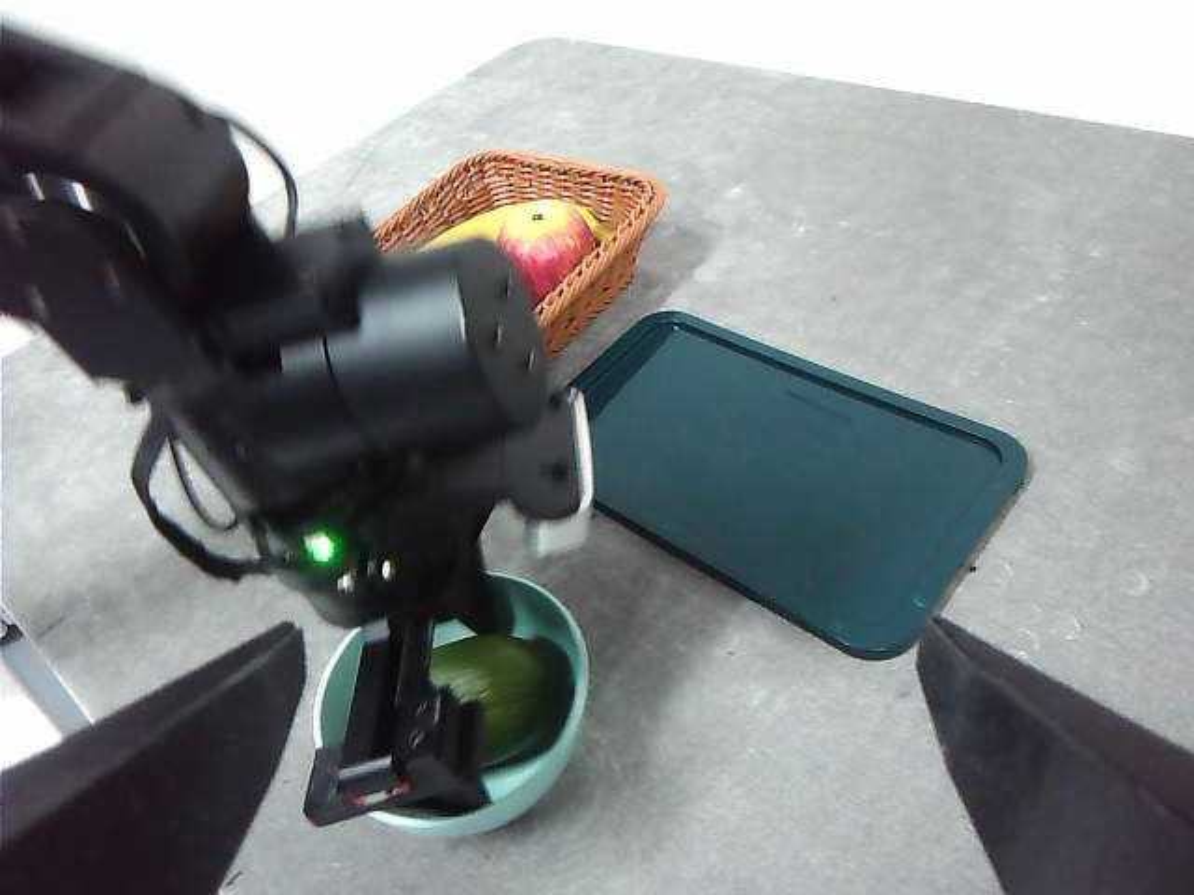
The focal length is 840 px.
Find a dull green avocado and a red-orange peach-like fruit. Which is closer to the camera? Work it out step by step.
Dull green avocado: pixel (500, 688), depth ≈ 35.7 cm
Red-orange peach-like fruit: pixel (543, 245), depth ≈ 56.9 cm
Depths: 35.7 < 56.9
Closer to the camera: dull green avocado
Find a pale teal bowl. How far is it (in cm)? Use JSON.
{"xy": [569, 705], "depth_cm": 38.0}
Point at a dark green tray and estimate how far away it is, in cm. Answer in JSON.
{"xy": [803, 476], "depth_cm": 47.6}
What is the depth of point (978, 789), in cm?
10.6
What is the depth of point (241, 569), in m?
0.350
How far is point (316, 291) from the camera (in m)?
0.226
